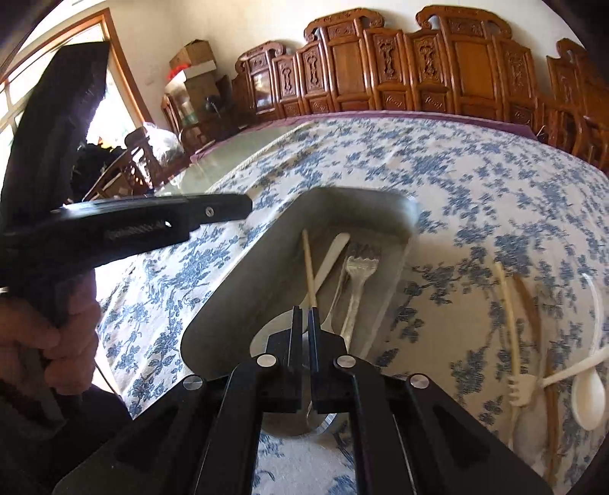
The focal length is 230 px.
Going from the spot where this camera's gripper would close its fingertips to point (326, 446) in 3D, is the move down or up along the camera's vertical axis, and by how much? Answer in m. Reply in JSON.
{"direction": "down", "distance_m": 0.090}

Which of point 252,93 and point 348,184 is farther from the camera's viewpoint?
point 252,93

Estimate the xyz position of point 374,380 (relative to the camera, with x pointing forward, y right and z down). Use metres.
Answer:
(0.067, 0.023, 0.040)

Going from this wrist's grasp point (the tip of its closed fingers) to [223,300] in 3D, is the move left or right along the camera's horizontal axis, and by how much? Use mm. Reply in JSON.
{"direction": "left", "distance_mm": 64}

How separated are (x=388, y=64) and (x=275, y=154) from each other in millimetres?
976

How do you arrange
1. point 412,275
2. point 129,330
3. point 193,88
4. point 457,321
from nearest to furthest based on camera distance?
point 457,321, point 412,275, point 129,330, point 193,88

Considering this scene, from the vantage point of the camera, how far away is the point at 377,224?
23.1 centimetres

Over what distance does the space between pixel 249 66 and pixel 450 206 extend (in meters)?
1.866

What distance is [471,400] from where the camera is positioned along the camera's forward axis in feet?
0.347

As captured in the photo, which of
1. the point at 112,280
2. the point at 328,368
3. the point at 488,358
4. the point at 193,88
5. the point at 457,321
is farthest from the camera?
the point at 193,88

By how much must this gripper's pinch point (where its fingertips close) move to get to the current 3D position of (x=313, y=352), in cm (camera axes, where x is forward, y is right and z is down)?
(-4.1, 0.3, 0.1)

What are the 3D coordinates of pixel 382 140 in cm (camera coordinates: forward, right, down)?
(42.7, 16.6, -24.3)

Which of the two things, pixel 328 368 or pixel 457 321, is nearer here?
pixel 328 368

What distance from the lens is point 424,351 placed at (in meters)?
0.145

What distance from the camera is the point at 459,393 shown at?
113 millimetres

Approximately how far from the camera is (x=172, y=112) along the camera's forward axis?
1446 mm

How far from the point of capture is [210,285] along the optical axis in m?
0.259

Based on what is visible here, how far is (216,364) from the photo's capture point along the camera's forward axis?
0.165 metres

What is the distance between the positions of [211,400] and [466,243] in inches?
9.63

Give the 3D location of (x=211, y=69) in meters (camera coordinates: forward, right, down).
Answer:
(1.373, -0.769, -1.568)

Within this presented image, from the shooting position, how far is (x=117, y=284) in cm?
33.6

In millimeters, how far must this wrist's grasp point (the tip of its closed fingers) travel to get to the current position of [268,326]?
61

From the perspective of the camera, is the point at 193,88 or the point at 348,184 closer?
the point at 348,184

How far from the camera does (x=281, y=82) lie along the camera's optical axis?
4.226ft

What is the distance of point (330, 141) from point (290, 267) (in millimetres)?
381

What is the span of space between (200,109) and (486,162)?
75.71 inches

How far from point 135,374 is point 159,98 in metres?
2.313
